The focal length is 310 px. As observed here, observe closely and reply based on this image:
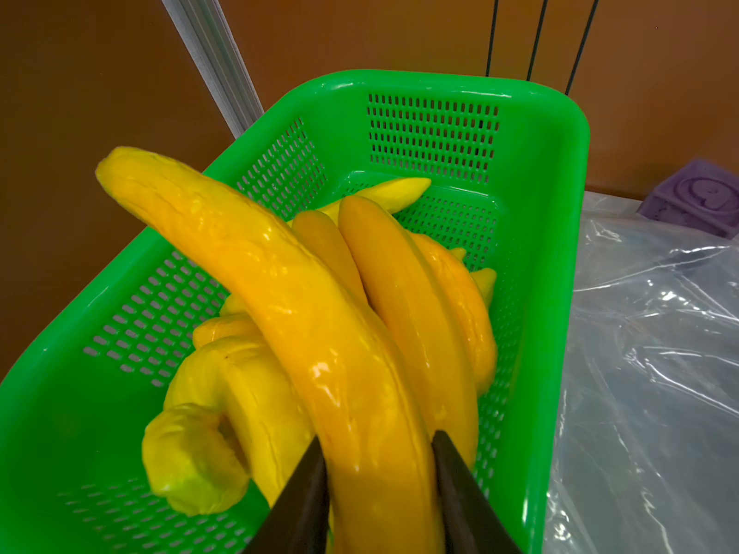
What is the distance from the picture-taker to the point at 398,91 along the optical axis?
0.289 m

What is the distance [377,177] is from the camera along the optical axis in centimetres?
36.5

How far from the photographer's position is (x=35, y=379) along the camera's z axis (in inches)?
7.16

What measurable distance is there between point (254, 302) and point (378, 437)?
47 mm

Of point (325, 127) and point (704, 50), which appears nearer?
point (704, 50)

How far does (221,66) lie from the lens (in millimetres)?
417

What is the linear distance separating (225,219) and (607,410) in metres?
0.249

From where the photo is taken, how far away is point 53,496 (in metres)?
0.151

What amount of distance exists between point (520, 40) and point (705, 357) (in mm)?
276

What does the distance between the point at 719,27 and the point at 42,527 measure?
0.477m

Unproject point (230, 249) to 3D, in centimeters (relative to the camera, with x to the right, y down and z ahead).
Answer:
(-4.2, -0.8, 9.6)

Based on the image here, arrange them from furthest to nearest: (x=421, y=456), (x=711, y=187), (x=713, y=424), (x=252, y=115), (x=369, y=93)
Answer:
(x=252, y=115), (x=369, y=93), (x=711, y=187), (x=713, y=424), (x=421, y=456)

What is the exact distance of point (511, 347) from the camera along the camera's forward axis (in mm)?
163

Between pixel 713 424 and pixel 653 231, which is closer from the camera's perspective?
pixel 713 424

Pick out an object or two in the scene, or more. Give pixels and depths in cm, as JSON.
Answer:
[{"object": "long banana", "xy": [313, 335], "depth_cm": 8.2}, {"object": "green basket", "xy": [566, 190], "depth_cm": 18.5}]

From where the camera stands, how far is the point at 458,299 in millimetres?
166

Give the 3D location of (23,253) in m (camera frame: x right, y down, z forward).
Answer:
(-0.334, -0.021, 0.314)

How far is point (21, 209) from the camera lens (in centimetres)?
30.4
